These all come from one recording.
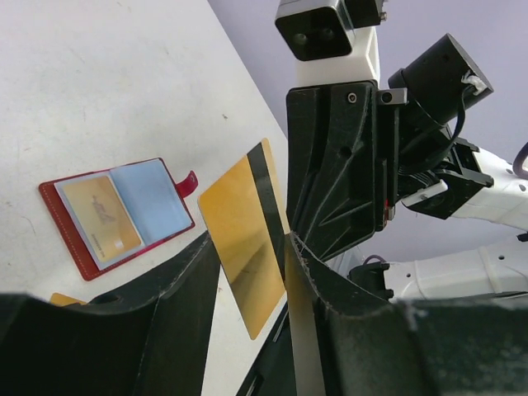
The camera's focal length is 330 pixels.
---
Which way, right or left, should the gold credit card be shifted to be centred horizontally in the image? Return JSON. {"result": "right"}
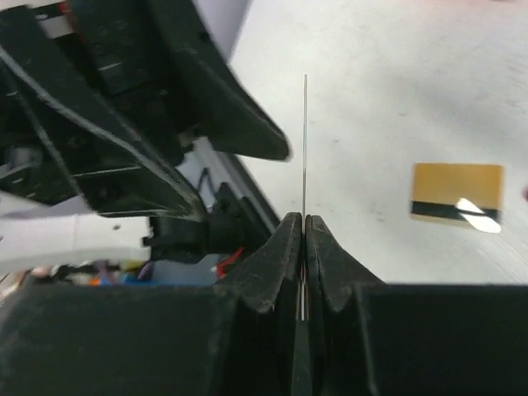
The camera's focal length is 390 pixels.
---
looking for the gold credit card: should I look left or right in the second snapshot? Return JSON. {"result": "right"}
